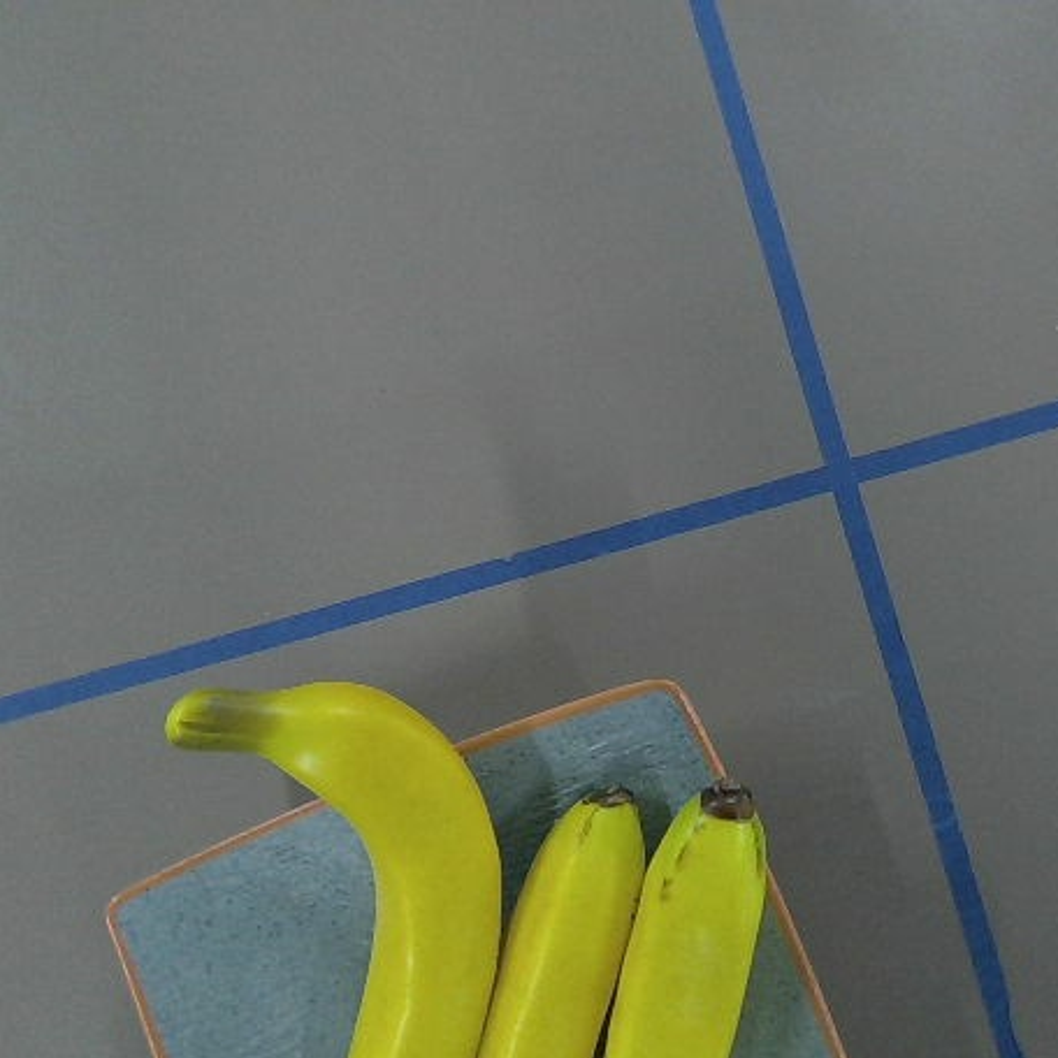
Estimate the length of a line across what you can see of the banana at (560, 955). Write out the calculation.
Actual span ≈ 3.7 cm
Edges: (507, 941), (617, 970)
Apparent span = √((617 - 507)² + (970 - 941)²) = 114 px
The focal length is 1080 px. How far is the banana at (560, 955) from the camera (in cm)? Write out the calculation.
Distance from the camera = focal length · actual span / apparent span = 1080 · 3.7 / 114 = 35.1 cm
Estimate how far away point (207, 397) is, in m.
0.434
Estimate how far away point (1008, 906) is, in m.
0.404
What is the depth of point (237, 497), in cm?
43.1
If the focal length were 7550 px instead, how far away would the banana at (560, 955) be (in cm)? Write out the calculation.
Distance from the camera = focal length · actual span / apparent span = 7550 · 3.7 / 114 = 245.0 cm
